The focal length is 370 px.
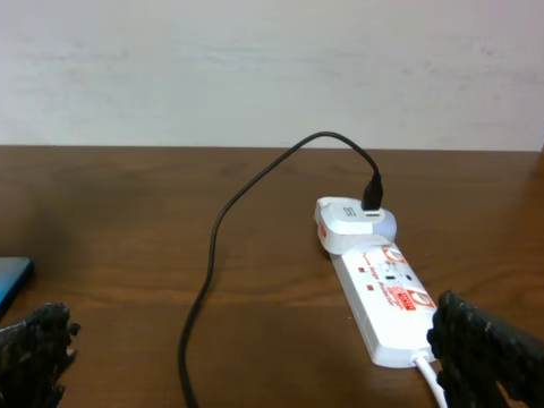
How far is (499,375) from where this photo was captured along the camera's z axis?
76mm

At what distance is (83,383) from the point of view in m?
0.246

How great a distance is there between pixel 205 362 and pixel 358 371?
0.113 metres

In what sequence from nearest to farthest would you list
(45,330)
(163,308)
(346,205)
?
1. (45,330)
2. (163,308)
3. (346,205)

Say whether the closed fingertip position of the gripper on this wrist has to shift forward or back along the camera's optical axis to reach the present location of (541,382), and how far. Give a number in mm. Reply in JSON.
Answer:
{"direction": "back", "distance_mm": 29}

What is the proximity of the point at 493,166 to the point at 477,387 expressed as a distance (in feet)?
2.013

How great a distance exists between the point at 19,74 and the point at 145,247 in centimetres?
36.3

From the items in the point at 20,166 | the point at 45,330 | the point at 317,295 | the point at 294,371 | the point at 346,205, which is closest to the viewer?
the point at 45,330

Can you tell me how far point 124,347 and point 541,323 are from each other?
0.345 meters

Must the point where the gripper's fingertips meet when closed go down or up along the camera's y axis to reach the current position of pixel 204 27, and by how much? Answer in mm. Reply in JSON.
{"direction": "up", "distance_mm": 283}

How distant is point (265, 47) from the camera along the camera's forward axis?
0.532 m

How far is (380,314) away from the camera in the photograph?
0.952ft

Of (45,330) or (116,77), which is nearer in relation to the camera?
(45,330)

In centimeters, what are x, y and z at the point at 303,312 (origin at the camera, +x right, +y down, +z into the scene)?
(2.6, 9.3, 32.0)

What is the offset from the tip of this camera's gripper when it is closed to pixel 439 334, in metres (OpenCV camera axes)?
(0.050, -0.002, 0.001)

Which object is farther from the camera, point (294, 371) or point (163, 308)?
point (163, 308)

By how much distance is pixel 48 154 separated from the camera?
54.8 centimetres

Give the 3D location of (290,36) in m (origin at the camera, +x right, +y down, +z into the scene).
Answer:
(0.026, -0.240, 0.529)

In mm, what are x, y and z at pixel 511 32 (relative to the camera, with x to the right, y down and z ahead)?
(347, -250, 562)

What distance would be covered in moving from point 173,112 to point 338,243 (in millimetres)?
352

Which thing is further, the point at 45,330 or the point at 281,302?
the point at 281,302

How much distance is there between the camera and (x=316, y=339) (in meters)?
0.296

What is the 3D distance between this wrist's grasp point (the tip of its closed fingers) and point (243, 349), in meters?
0.203

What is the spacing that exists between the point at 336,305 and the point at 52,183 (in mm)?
401

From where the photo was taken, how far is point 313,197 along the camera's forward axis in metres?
0.489

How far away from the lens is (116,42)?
504mm

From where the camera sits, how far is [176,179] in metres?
0.508
